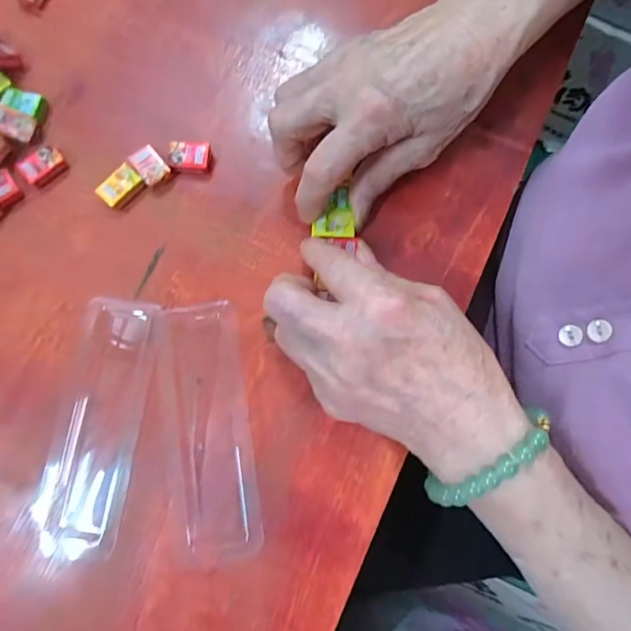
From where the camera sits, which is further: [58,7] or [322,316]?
[58,7]

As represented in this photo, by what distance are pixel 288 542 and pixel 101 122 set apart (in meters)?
0.279

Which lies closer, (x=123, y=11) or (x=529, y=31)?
(x=529, y=31)

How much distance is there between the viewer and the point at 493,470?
0.205 metres

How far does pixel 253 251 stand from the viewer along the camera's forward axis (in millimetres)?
270

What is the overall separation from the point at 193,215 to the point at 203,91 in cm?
8.4

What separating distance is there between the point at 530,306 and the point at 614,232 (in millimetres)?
60

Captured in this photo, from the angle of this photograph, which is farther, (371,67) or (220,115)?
(220,115)

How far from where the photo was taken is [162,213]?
0.898 ft

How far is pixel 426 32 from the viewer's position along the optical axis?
0.721ft

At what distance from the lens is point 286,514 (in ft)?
0.791

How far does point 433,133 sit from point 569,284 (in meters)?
0.117

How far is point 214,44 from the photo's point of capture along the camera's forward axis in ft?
0.965

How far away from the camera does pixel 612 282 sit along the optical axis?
0.780 feet

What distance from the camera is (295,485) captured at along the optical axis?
24.4 centimetres

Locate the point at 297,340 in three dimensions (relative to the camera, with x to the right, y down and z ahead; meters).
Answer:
(-0.009, 0.012, 0.220)

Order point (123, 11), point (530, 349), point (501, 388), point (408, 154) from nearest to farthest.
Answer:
point (501, 388), point (408, 154), point (530, 349), point (123, 11)

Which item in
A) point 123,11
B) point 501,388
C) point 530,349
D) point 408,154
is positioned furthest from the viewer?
point 123,11

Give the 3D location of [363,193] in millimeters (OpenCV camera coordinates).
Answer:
(28, -70, 256)

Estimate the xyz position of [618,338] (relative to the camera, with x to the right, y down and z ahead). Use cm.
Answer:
(15.9, 1.2, 23.3)

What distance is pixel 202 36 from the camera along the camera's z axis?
0.974 ft

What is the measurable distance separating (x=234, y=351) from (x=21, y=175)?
0.174 metres

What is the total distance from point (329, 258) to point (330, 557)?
0.523 feet
